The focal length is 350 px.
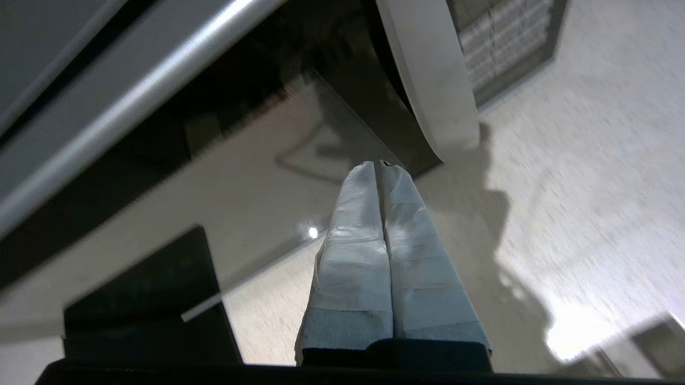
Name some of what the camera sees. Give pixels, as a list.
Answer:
- pale curved handle strip [433, 86]

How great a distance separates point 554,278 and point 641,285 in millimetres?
60

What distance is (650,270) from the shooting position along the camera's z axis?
26.8 centimetres

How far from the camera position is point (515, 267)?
30.7cm

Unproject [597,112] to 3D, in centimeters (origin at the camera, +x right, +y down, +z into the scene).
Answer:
(22.5, -7.2, 30.2)

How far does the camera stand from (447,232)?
1.104 ft

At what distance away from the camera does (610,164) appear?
0.291 metres

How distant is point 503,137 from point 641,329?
0.189 m

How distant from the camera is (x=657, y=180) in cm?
27.6

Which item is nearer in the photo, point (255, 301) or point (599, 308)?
point (599, 308)

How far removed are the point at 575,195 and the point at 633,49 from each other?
0.138m

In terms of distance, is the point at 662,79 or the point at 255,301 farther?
the point at 255,301

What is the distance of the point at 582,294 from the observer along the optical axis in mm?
284

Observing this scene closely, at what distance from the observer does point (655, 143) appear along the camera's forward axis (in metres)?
0.281

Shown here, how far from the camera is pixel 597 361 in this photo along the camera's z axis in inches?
10.82

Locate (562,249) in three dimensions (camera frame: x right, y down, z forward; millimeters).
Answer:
(189, 48, 295)

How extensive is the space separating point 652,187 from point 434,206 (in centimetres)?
17.5
